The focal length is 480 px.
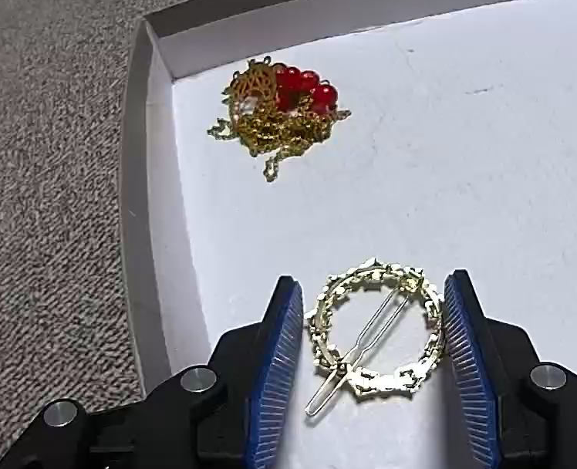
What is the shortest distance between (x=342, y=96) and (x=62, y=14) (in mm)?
190

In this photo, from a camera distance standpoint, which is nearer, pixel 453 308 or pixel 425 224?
pixel 453 308

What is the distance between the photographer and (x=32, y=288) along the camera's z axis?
0.146 meters

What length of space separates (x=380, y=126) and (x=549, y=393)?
4.75 inches

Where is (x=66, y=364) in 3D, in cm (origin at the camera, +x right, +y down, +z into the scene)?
(-6.9, 4.1, 13.2)

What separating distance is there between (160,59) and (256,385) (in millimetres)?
145

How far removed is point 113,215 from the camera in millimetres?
162

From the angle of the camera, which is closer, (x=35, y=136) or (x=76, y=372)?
(x=76, y=372)

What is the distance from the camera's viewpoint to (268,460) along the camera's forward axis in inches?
3.13

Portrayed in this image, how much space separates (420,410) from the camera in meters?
0.113

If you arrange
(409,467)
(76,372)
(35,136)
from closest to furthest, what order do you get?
(409,467)
(76,372)
(35,136)

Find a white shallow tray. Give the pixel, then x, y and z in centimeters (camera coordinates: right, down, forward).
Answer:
(530, 156), at (8.6, -2.7, 15.2)

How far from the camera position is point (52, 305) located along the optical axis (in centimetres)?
14.3

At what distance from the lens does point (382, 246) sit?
141 mm

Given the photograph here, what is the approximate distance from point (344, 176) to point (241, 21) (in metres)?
0.083

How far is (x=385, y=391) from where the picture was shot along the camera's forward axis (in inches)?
4.61

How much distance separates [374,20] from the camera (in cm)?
19.5

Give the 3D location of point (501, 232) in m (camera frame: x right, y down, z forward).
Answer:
(0.066, 0.000, 0.138)

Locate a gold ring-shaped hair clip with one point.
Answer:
(375,329)
